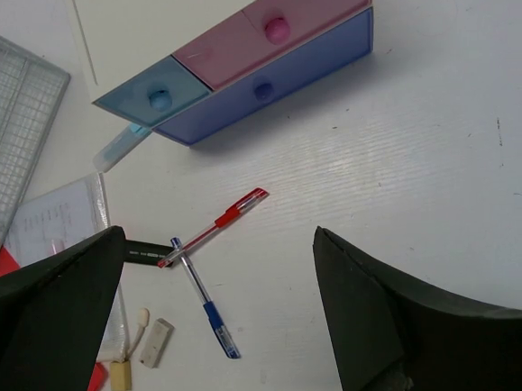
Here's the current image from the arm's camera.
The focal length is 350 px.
* **the crossed pens at (211,312) horizontal side vs hand:** left
* **measured depth of the crossed pens at (211,312):** 0.388 m
